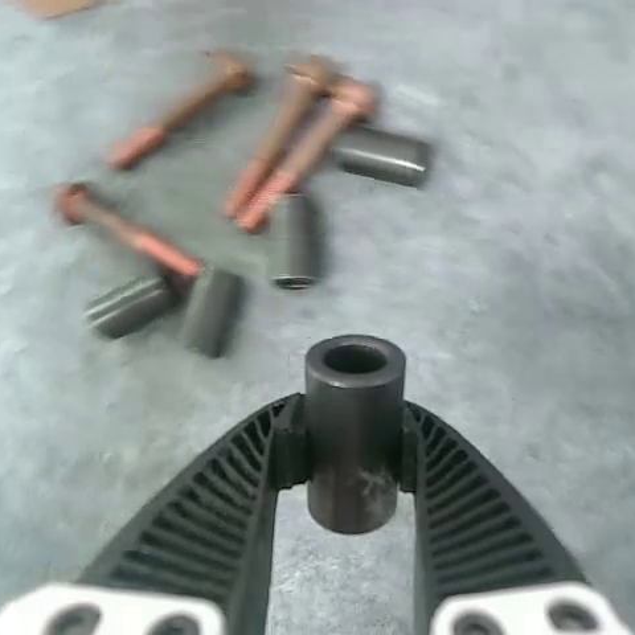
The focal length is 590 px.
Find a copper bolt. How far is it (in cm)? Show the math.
Position in the image: (355, 99)
Endpoints: (240, 214), (367, 85)
Size in pixels = √((367 - 240)² + (214 - 85)²) = 181 px
Physical size ≈ 7.2 cm
Depth = focal length · physical size / size in pixels = 590 · 7.2 / 181 = 23.5 cm
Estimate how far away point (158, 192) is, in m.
0.260
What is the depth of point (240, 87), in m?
0.253
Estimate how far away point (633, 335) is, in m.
0.210
